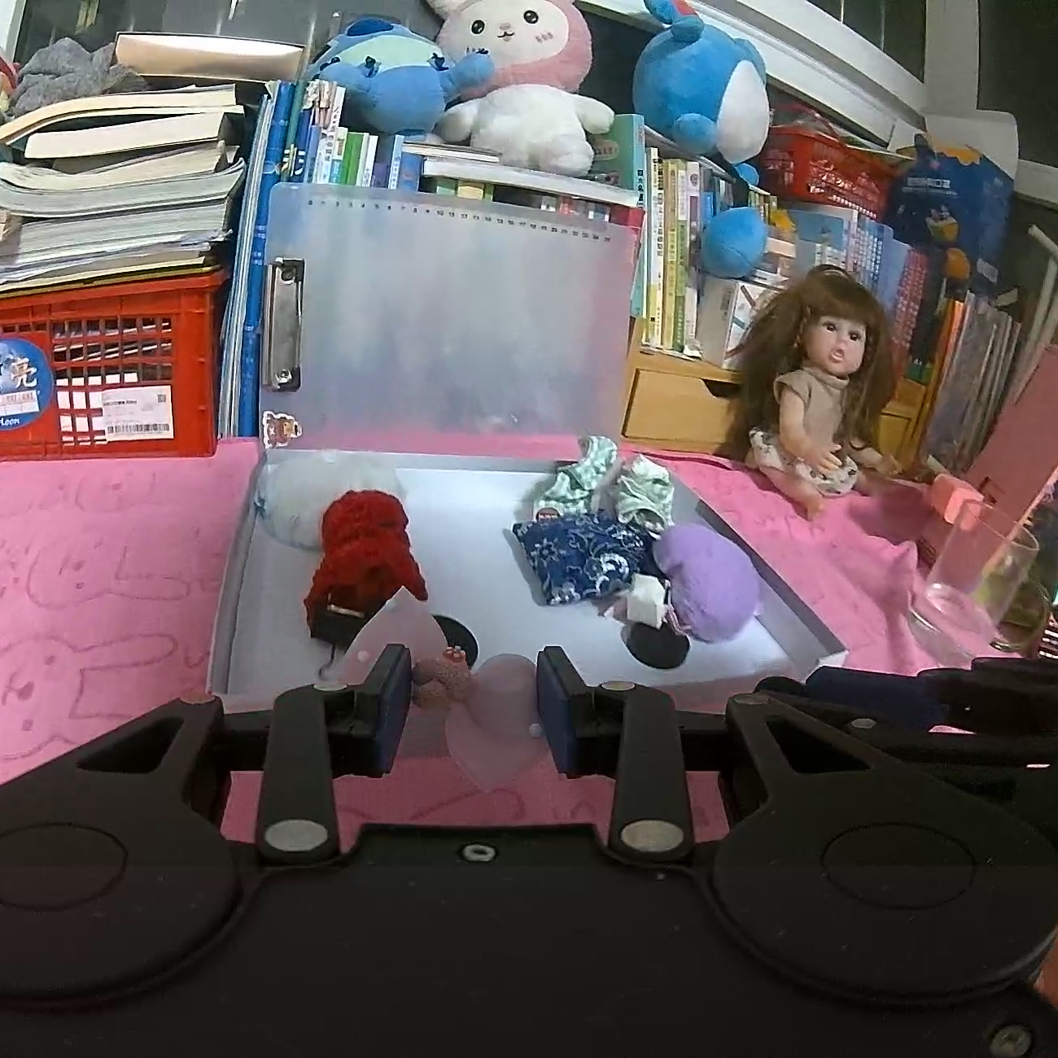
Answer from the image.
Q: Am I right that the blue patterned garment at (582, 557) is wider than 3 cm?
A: Yes
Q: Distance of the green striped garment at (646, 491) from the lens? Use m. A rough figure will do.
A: I'd say 0.36 m.
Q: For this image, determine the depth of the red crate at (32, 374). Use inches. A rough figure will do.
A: Estimated at 15 in.
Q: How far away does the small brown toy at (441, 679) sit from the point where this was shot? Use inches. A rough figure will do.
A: 6 in, roughly.
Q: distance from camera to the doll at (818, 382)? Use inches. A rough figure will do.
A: Estimated at 21 in.
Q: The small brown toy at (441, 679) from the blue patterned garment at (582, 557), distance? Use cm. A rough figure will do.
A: Looks like 20 cm.
